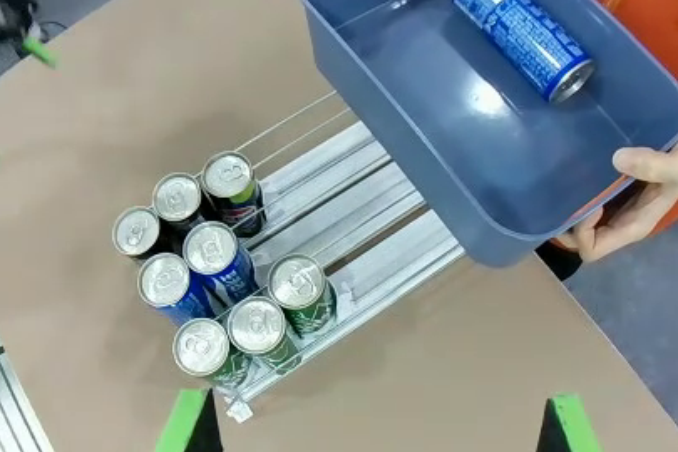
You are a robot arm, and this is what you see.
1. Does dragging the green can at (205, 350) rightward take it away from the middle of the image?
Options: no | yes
no
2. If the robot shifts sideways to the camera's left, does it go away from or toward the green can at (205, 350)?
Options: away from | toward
toward
